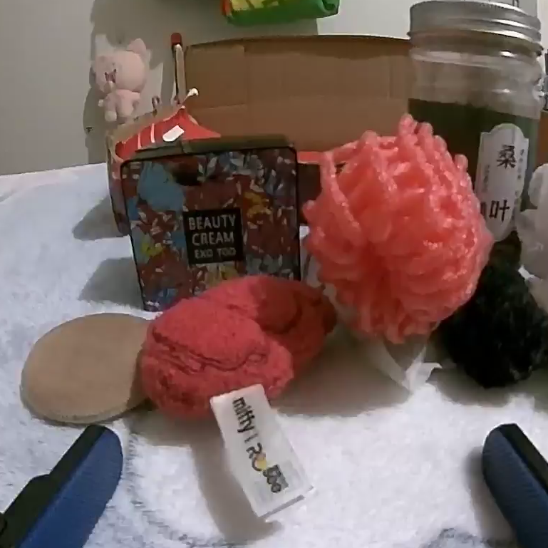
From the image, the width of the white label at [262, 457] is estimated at 1.3 cm.
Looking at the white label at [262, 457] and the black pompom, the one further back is the black pompom.
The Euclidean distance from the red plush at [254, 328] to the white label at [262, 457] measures 3.6 cm.
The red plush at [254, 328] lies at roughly 11.3 cm from the camera.
